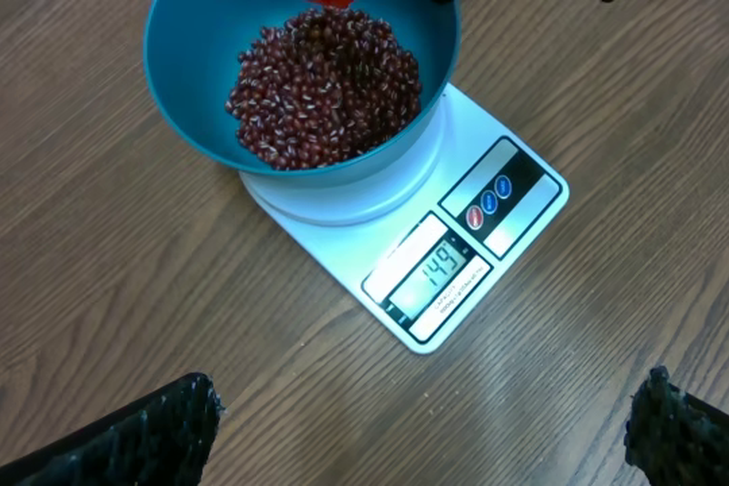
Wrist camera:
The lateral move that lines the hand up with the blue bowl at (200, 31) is 13.7 cm left.
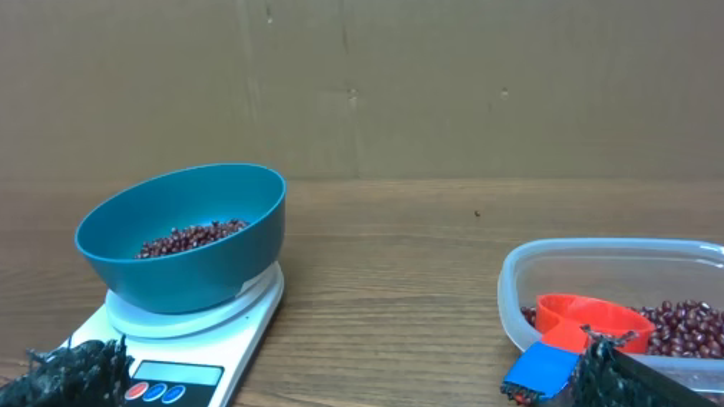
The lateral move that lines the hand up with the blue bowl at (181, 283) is 12.2 cm left.
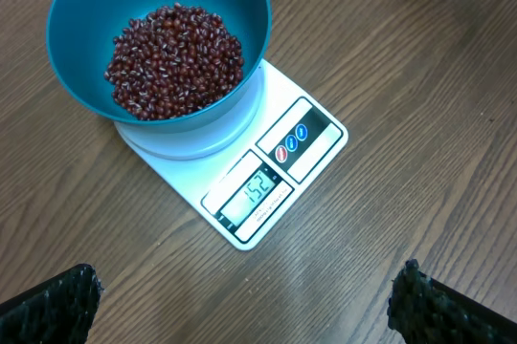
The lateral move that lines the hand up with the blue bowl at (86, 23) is 13.7 cm left.
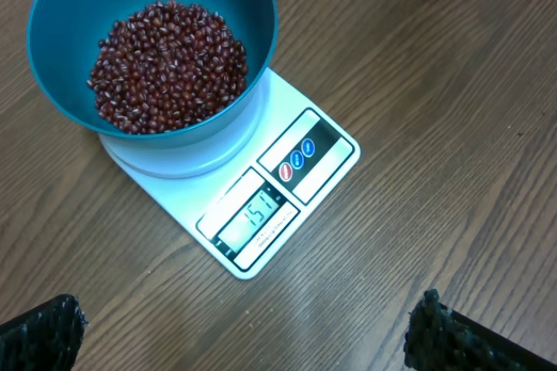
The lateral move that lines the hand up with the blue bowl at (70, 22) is 13.6 cm left.
